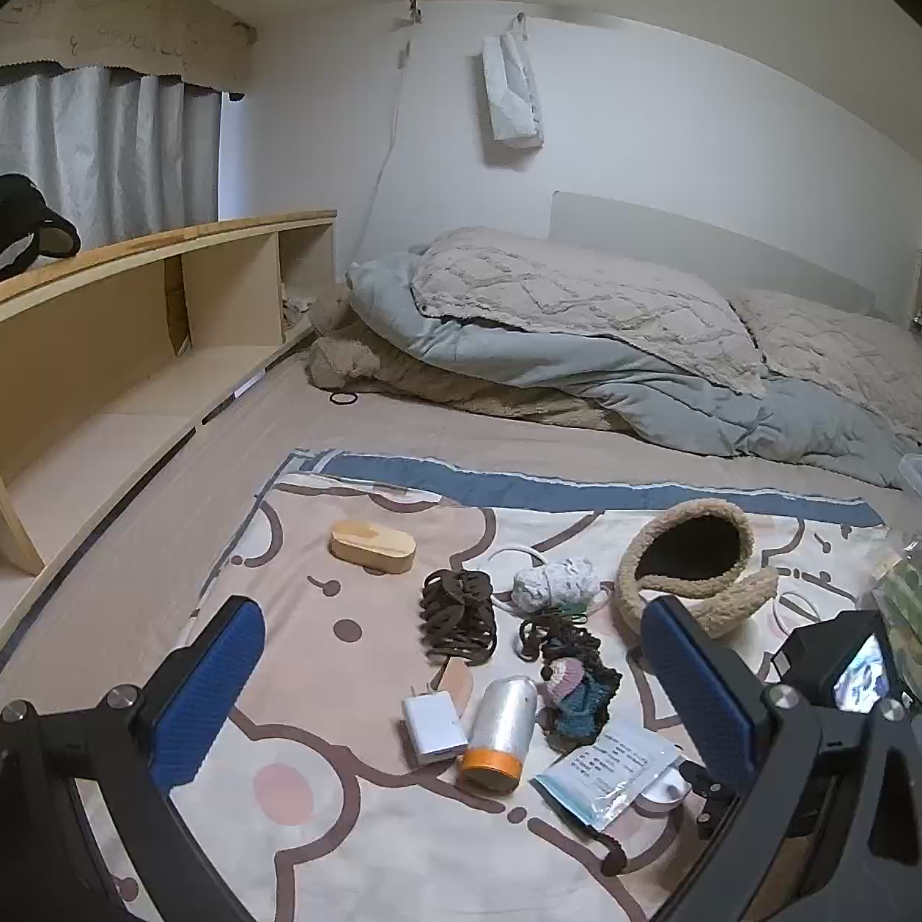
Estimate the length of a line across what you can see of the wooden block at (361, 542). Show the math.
Physical size ≈ 8.5 cm
Opposite edges: (331, 534), (414, 557)
Size in the image = √((414 - 331)² + (557 - 534)²) = 86 px
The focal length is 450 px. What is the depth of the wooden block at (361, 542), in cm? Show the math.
Distance = focal length × physical size / size in the image = 450 × 8.5 / 86 = 44.5 cm
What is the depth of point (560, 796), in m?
0.242
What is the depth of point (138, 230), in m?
0.674
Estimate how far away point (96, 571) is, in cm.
35.7
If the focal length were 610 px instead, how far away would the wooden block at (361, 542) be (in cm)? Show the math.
Distance = focal length × physical size / size in the image = 610 × 8.5 / 86 = 60.3 cm
